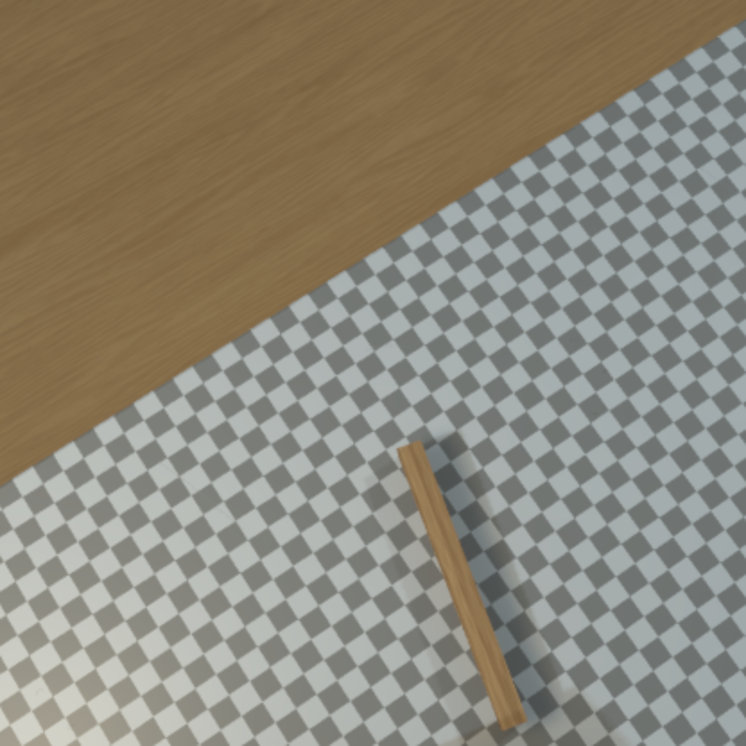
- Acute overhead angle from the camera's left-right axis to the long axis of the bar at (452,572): 70 degrees
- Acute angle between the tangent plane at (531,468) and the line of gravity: 90 degrees
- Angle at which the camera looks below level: 73 degrees
